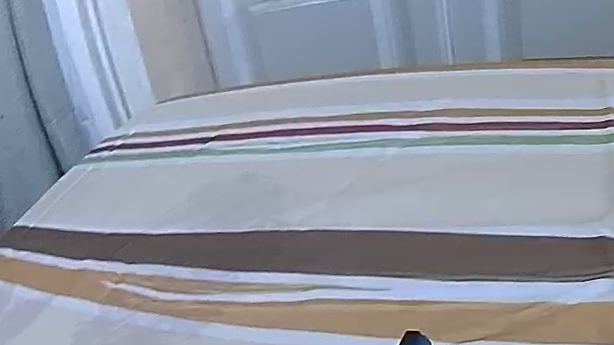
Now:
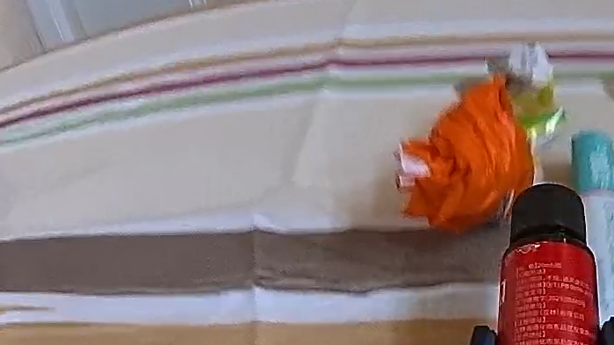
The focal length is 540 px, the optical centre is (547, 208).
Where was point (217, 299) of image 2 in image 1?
[584, 285]
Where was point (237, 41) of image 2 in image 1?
[506, 97]
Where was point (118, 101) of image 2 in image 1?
[393, 131]
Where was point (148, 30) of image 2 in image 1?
[394, 77]
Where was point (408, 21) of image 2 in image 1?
out of view
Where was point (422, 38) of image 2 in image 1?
out of view
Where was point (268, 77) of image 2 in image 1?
[555, 129]
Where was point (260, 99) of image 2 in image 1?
[557, 145]
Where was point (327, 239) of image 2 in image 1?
out of view
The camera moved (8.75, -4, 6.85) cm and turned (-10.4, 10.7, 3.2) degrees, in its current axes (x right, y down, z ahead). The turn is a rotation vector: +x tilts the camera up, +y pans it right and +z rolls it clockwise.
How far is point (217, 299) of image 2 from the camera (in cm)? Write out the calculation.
In image 1: (584, 285)
Lens distortion: too large to triangulate
Estimated depth: about 16.0 cm
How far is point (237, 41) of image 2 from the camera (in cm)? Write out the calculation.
In image 1: (506, 97)
Lens distortion: too large to triangulate
Estimated depth: about 28.6 cm
